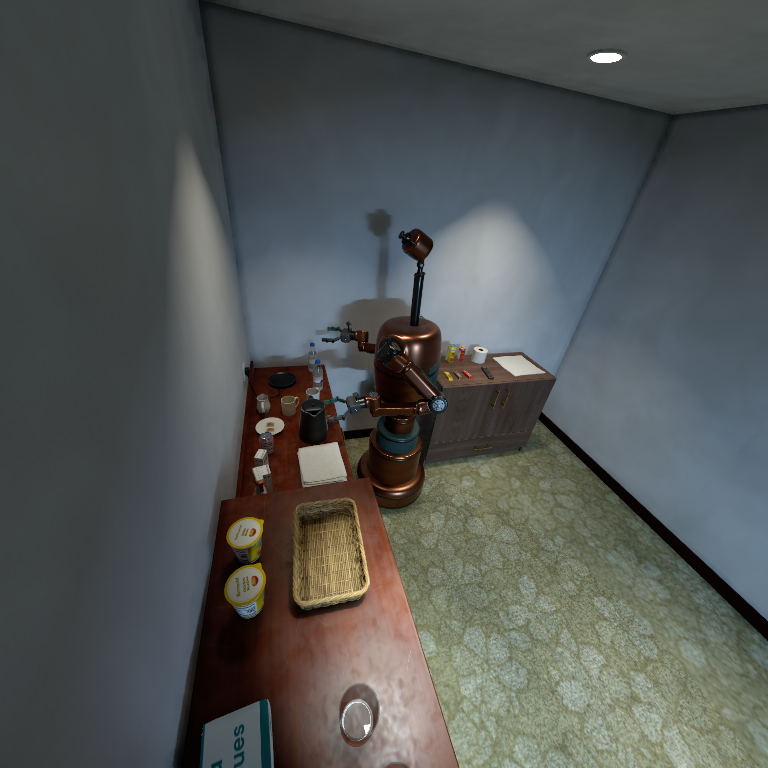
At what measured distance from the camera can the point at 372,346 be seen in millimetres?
2194

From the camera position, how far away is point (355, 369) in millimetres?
2523

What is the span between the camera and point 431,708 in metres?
0.700

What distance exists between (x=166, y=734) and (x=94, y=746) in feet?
0.871

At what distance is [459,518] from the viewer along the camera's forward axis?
2327mm

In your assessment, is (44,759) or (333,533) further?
(333,533)

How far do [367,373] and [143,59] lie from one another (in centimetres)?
202.7

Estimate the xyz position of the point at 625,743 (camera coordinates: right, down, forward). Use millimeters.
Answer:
(1086, 1616, 1441)

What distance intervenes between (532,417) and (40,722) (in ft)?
9.512

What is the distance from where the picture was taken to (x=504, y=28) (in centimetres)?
125.7

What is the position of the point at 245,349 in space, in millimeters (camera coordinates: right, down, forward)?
(-876, -218, 2029)

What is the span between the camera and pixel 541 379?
2502mm

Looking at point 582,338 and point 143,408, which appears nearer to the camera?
point 143,408

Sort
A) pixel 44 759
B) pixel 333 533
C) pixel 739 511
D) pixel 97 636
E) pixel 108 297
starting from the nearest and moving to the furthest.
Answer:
pixel 44 759 < pixel 97 636 < pixel 108 297 < pixel 333 533 < pixel 739 511

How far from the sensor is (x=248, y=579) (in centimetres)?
78.2

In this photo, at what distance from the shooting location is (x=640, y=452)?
247.1 cm

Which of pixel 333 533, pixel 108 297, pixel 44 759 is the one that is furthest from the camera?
pixel 333 533

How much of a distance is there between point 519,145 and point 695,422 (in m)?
2.117

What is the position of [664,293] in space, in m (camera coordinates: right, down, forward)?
(1.961, -0.633, 2.242)

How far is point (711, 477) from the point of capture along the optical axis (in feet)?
6.761

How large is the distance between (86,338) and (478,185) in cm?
223.0

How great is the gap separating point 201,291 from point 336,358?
1.421 meters

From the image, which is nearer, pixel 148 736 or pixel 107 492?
pixel 107 492
